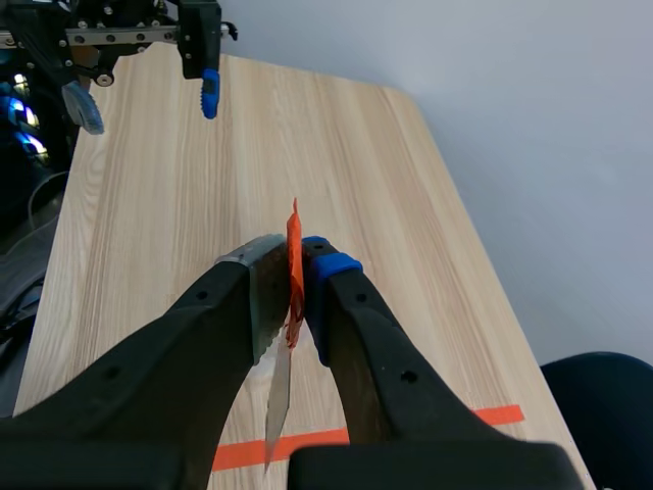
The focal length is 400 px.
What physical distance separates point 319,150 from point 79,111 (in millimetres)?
444

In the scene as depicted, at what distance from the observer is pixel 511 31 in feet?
2.342

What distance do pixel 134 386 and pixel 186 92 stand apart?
66.5cm

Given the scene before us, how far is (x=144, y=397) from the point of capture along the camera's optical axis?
0.202ft

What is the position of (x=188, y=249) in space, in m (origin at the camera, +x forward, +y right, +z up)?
(0.478, -0.173, -0.008)

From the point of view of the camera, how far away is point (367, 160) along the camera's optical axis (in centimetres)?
68.6

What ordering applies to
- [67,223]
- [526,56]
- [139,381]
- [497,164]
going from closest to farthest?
[139,381]
[67,223]
[526,56]
[497,164]

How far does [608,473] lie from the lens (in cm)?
53.2

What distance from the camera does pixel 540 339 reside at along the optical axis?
3.769 ft

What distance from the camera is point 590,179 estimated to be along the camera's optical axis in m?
0.813

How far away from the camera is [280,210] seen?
559 millimetres

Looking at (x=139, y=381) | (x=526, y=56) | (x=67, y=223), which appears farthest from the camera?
(x=526, y=56)

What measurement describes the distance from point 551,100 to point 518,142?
0.333 ft

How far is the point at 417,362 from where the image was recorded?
6.9 centimetres

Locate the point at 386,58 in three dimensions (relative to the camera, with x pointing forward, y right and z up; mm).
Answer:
(832, 113, 386)

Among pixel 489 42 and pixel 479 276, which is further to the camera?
pixel 489 42

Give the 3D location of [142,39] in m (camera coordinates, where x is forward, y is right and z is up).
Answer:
(0.300, -0.144, 0.155)

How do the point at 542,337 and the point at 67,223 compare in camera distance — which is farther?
the point at 542,337

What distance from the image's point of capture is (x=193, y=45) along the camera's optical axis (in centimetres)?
30.6

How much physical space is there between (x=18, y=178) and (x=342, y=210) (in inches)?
40.56

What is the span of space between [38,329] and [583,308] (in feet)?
3.695

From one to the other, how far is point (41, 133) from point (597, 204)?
142.7cm

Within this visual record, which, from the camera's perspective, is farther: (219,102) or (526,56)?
(526,56)
